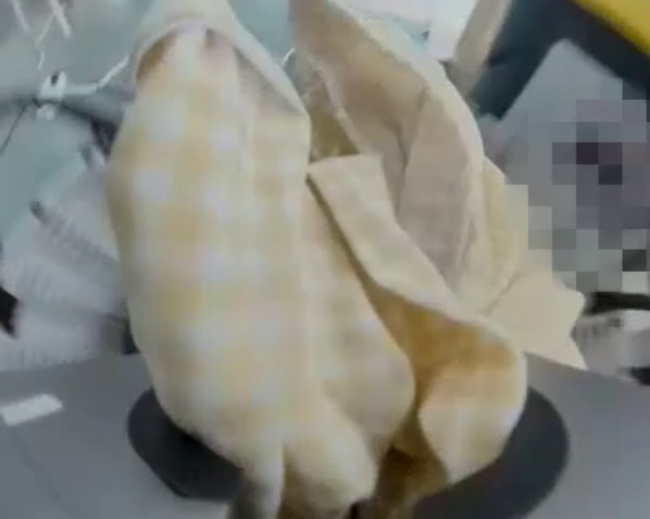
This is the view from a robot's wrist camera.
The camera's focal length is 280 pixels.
In this image, the depth of pixel 606,154 is roughly 20.4cm.
Pixel 351,0 and pixel 602,200 sit about 146.3cm from each other.
From the lens, pixel 351,0 is about 101.9cm away.
Behind pixel 479,47, at a greater camera distance, sits pixel 444,58, by 30.6cm.
Taking depth into account, pixel 434,19 and pixel 479,47 are 78.6cm apart.
Judging by eye, pixel 602,200 is 24.6cm from the camera.
The range from the camera to pixel 560,60 is 16.7cm.
The depth at pixel 434,19 is 100.6cm.
